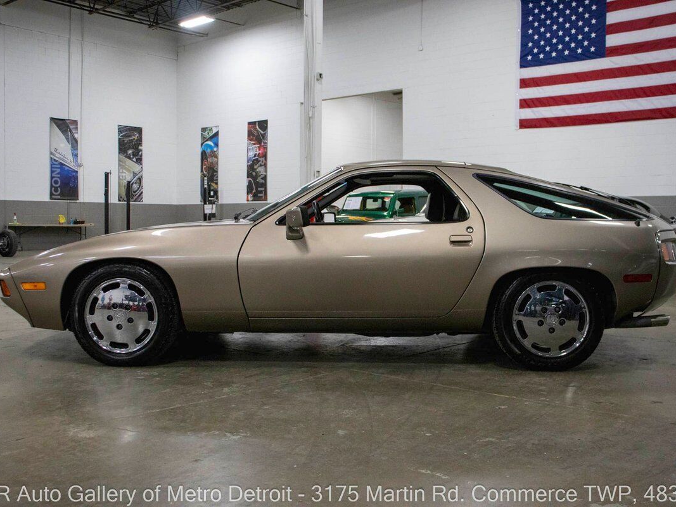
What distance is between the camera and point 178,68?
20764 mm

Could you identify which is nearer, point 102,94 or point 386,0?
point 386,0

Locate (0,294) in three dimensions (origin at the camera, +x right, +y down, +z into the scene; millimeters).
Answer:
(-4264, 516, 7961)

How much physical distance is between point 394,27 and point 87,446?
1424 cm

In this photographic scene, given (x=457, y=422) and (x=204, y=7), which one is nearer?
(x=457, y=422)

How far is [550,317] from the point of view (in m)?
3.89

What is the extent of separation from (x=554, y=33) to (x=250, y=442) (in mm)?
12108

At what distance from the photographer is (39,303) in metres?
4.04

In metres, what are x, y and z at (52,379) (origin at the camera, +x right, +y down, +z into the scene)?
(-1.71, 0.76, 3.78)

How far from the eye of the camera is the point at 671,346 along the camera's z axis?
4.93 metres

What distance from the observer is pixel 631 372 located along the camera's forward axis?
4064 mm

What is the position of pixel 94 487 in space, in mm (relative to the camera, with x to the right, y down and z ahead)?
(-876, 841, 2269)

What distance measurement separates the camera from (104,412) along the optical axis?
10.3 ft

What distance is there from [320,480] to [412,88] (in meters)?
13.6

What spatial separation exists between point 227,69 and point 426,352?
16329 millimetres

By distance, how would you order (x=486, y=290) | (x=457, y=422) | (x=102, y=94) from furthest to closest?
(x=102, y=94)
(x=486, y=290)
(x=457, y=422)

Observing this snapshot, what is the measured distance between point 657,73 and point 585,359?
9.44 m

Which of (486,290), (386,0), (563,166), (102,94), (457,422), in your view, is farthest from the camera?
(102,94)

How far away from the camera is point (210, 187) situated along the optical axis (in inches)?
775

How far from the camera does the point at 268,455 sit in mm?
2554

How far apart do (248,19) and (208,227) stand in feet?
52.7

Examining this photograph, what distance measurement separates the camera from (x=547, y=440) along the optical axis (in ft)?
9.05
